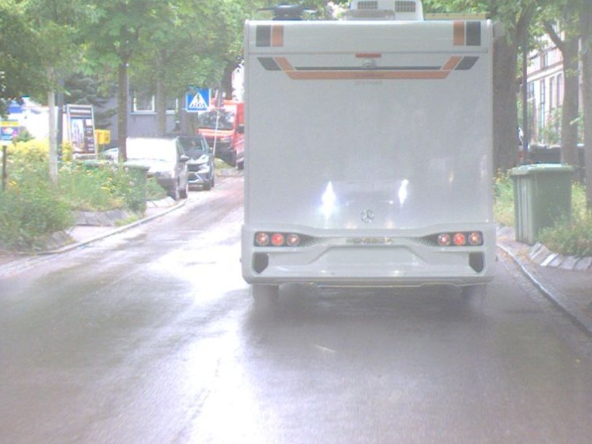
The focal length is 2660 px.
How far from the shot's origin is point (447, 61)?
22.9 metres

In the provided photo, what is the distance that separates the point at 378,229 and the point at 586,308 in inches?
82.0

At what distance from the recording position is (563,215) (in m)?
34.6

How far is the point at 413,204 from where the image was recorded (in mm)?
22916

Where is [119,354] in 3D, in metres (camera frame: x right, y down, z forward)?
(-1.25, 0.94, 18.96)

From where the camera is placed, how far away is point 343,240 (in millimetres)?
22876

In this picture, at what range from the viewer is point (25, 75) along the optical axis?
39.2 meters

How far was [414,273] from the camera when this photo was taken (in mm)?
22758

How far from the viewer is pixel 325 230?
22892 mm

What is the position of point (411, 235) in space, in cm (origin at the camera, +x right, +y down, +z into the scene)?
(99, 12, 2286)

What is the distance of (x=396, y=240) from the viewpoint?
22.9 m

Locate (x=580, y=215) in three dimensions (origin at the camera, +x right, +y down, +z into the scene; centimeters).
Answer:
(372, -8, 3460)

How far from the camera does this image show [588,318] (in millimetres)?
22923
